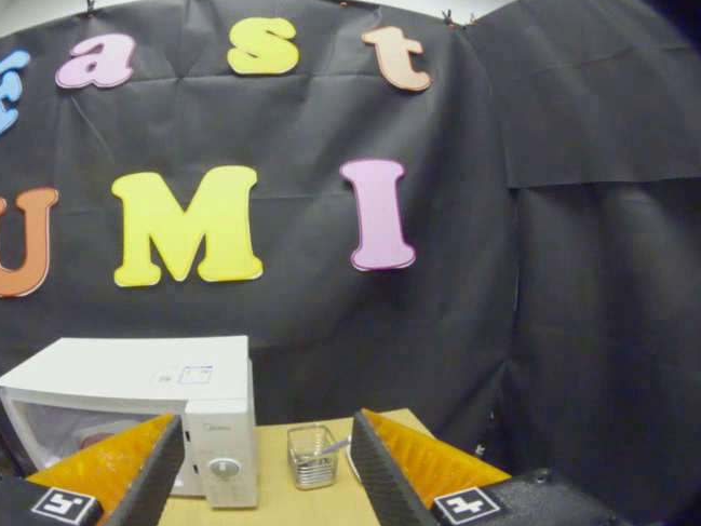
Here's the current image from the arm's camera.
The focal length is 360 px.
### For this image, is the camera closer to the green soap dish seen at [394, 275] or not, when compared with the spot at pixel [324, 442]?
This photo doesn't show any green soap dish.

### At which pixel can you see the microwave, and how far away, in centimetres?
[145, 379], 41 centimetres

